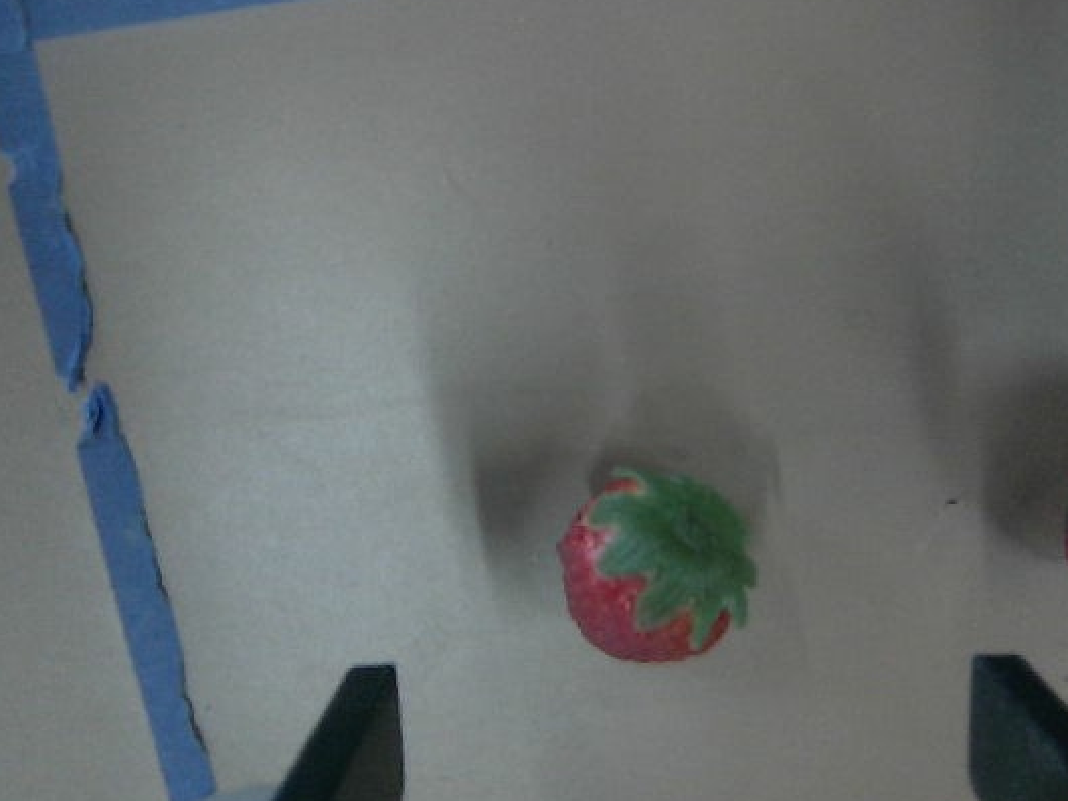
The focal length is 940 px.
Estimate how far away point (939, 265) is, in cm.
16.6
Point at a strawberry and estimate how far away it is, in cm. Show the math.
Position in the image: (660, 573)
Endpoints: (563, 565), (753, 565)
Apparent span = 753 − 563 = 190 px
Real span ≈ 3.2 cm
Depth = focal length × real span ÷ apparent span = 940 × 3.2 ÷ 190 = 15.8 cm
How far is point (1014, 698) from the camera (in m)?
0.130
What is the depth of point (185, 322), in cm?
16.6
